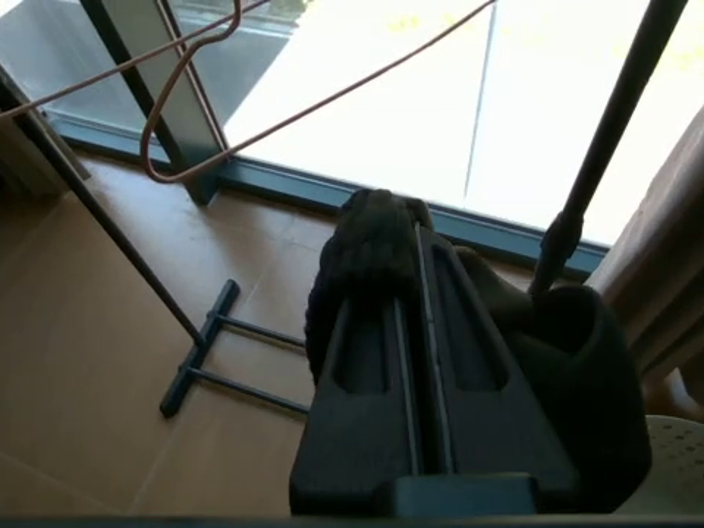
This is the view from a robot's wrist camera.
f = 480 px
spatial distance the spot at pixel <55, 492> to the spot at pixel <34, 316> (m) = 0.54
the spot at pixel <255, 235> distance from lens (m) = 1.47
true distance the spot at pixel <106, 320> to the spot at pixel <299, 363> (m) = 0.61
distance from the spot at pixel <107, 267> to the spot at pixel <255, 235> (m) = 0.49
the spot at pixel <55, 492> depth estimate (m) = 1.15
